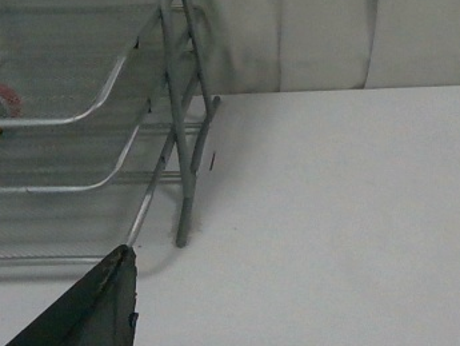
how far in front of the tool tip is the rack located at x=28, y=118, along the approach
Use mm. Roughly is fine. -> ~243 millimeters
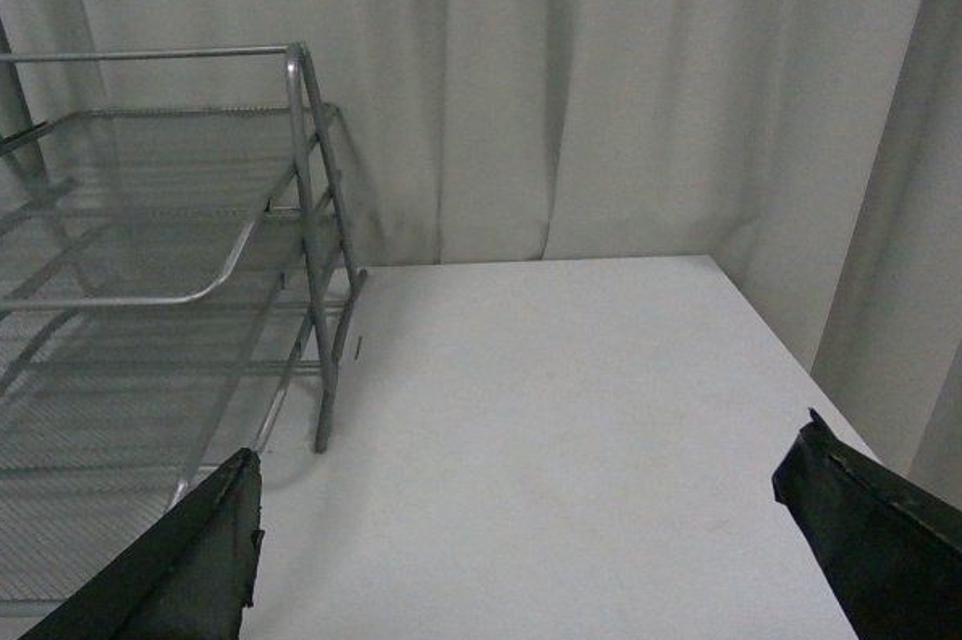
how far in front of the tool tip is the rack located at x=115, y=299, along the approach
Use mm. Roughly is fine. -> ~232 millimeters
